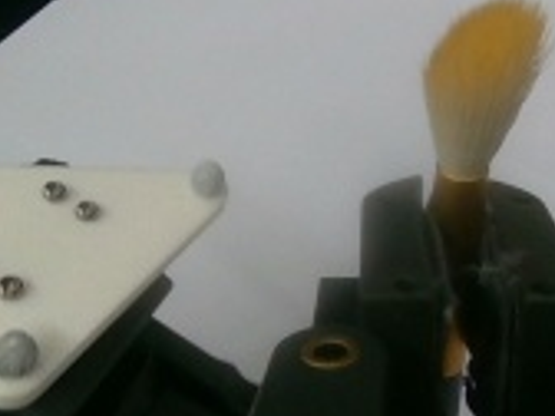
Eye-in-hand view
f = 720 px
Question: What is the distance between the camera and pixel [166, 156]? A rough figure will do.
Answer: around 39 cm

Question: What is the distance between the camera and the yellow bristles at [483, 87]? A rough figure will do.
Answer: around 8 cm

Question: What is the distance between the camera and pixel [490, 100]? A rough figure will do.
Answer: around 8 cm

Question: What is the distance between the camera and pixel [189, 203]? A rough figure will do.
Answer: around 14 cm

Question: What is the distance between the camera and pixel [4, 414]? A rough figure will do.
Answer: around 15 cm

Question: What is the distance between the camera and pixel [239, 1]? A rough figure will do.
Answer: around 45 cm

